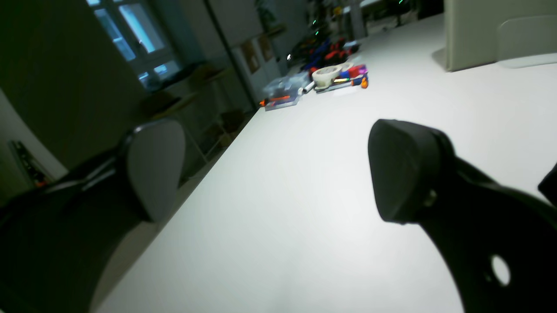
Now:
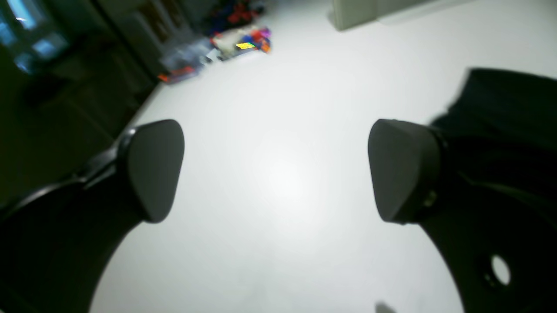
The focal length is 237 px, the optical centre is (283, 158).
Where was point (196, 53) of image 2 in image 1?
[296, 85]
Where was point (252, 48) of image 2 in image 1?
[349, 83]
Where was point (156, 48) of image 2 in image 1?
[249, 79]
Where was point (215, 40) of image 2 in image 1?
[314, 74]
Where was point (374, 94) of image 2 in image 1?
[504, 139]
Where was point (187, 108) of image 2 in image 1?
[286, 133]
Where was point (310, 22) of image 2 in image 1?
[412, 62]
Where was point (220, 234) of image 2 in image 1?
[330, 256]
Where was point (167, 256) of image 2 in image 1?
[275, 265]
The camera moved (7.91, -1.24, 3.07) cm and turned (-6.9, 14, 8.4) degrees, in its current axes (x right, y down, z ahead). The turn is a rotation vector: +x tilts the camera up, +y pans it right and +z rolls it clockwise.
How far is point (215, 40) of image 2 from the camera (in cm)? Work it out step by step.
Match in image 1: (314, 74)
Lens distortion: small
With the camera's turn undone = (314, 74) rotated by (6.9, -14, -8.4) degrees = (240, 40)
Parallax in x = 240 - 215 = 25 px
Pixels from centre = 240 - 283 = -43 px
Depth = (focal length × move right - pixels from centre × move ahead) / parallax = (237 × 7.91 - (-43) × 3.07) / 25 = (1874.67 - (-132.01)) / 25 = 2006.68 / 25 = 80.3 cm
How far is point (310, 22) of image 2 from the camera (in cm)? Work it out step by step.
Match in image 1: (412, 62)
Lens distortion: small
With the camera's turn undone = (412, 62) rotated by (6.9, -14, -8.4) degrees = (334, 24)
Parallax in x = 334 - 310 = 24 px
Pixels from centre = 334 - 283 = 51 px
Depth = (focal length × move right - pixels from centre × move ahead) / parallax = (237 × 7.91 - 51 × 3.07) / 24 = (1874.67 - 156.57) / 24 = 1718.1 / 24 = 71.6 cm
